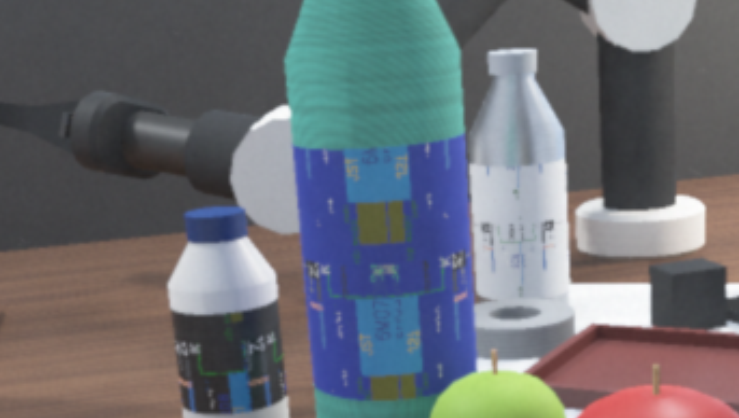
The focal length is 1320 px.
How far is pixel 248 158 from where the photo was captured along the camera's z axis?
33.58 inches

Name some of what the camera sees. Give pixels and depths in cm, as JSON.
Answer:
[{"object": "bottle", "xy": [518, 188], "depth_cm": 81.9}, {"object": "block", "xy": [688, 294], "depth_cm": 77.9}]

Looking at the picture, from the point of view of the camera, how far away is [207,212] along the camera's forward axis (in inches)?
26.14

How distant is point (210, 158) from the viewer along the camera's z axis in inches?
35.19

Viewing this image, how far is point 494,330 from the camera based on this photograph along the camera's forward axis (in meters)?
0.76

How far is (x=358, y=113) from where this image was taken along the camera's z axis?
21.69 inches
